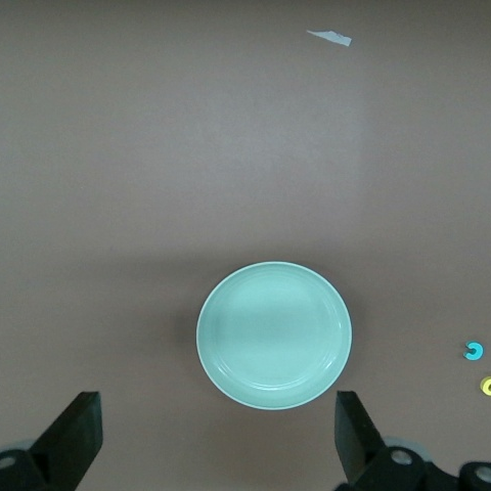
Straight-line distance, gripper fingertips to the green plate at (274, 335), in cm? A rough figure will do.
Roughly 37 centimeters
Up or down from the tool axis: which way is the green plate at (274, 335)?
Down
